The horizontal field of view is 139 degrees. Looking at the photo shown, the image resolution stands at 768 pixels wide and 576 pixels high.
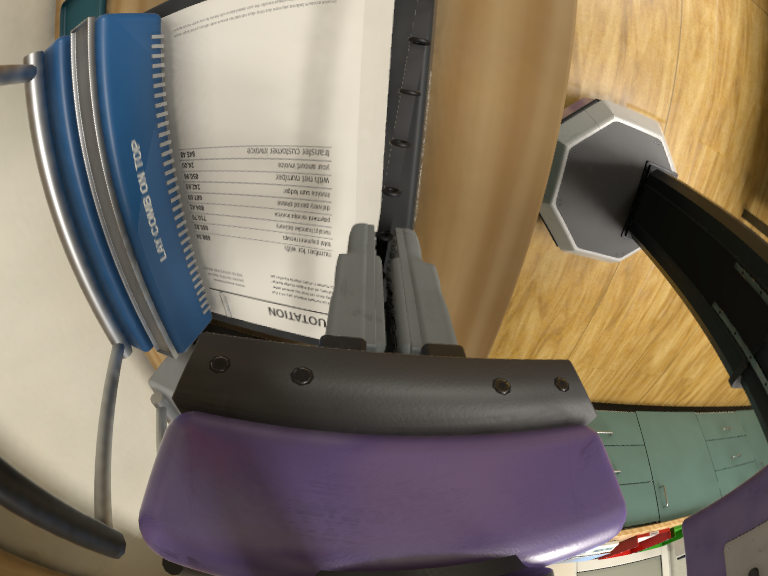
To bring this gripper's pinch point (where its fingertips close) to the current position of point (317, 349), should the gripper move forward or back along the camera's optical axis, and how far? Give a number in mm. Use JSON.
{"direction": "back", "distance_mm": 86}

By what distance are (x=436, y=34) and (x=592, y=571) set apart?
267.1 centimetres

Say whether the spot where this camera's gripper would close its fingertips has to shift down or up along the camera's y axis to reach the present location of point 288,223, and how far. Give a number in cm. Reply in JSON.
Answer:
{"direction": "up", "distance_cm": 3.1}

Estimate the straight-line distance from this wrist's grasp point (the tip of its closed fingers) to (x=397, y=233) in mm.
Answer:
16

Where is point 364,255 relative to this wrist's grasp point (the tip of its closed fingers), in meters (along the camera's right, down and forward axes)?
(-0.006, 0.006, -0.034)

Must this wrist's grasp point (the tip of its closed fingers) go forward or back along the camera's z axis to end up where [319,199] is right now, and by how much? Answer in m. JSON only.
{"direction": "forward", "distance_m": 0.060}

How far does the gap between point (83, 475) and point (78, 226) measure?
54.7cm

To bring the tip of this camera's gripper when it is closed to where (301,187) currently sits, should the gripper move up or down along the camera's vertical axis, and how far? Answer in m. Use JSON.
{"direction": "up", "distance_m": 0.053}

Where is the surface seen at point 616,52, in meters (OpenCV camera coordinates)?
(0.755, -0.765, 0.624)

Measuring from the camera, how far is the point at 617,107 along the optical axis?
598 millimetres

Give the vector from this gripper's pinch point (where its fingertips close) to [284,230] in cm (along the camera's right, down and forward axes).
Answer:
(-7.5, -2.7, 8.1)

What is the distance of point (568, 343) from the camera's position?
133.4 cm

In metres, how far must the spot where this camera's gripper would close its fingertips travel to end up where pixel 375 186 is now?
0.067

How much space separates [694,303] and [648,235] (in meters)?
0.264

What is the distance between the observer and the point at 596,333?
1265 millimetres

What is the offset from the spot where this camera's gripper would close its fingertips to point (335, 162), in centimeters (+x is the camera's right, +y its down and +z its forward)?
(-3.0, -6.4, 4.2)

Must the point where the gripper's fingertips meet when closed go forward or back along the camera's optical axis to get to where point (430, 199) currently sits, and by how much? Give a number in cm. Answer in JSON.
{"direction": "forward", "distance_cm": 8.1}

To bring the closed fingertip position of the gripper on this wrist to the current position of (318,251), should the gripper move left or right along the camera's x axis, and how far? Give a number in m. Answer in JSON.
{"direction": "left", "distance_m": 0.048}

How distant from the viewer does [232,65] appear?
0.533 feet

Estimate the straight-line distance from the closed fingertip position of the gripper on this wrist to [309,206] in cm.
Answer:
9.2
